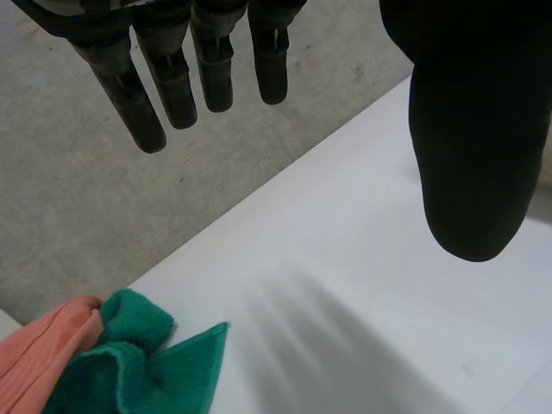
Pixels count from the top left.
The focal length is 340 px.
pixel (384, 160) or pixel (319, 327) nearer to camera
Answer:
pixel (319, 327)
Depth of pixel (380, 296) from the viewer? (in cm)
Answer:
26.4
Depth comparison between pixel (513, 329) and pixel (403, 190): which is farther?
Answer:
pixel (403, 190)
Pixel (55, 279) or pixel (322, 285): which one is farther away from the camera?
Answer:
pixel (55, 279)
